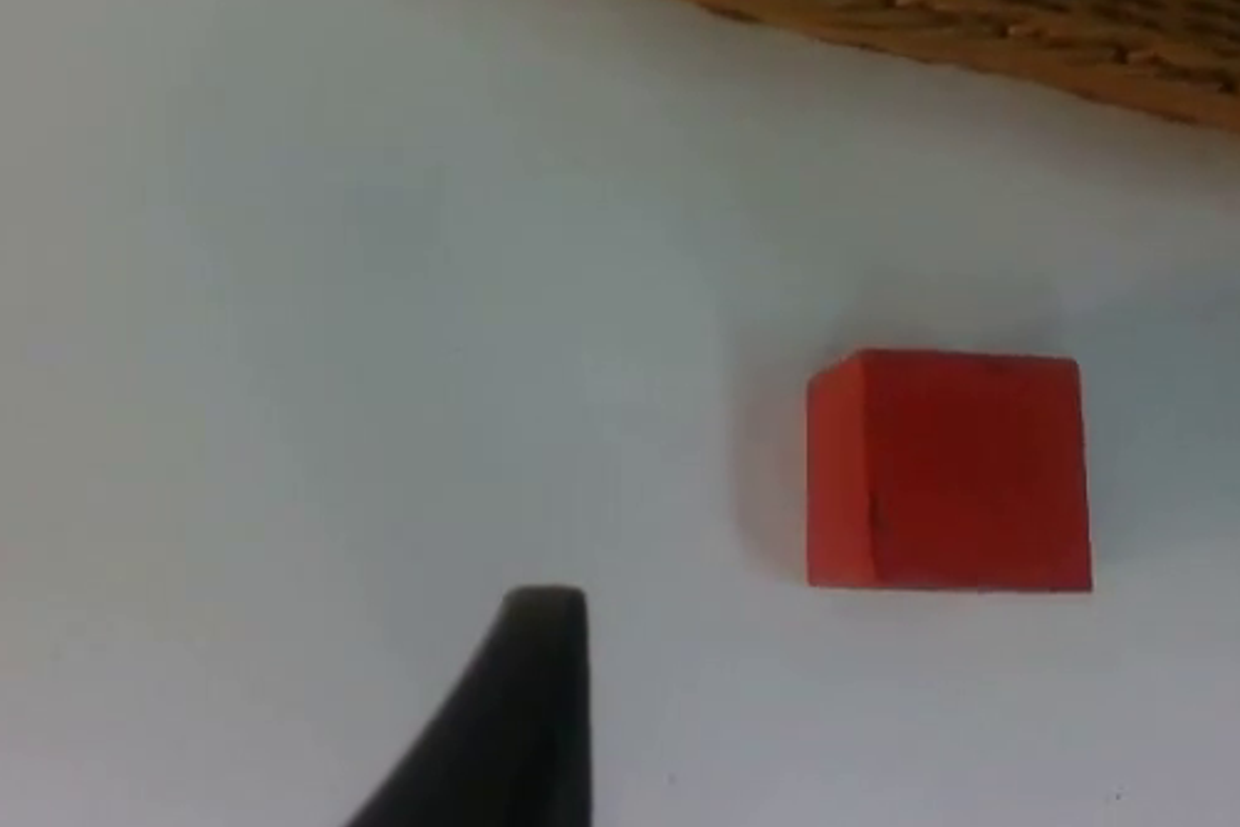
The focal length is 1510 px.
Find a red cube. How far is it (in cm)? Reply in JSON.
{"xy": [949, 481], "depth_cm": 31.2}
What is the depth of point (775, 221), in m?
0.374
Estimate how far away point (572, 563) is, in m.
0.347
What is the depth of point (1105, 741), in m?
0.353
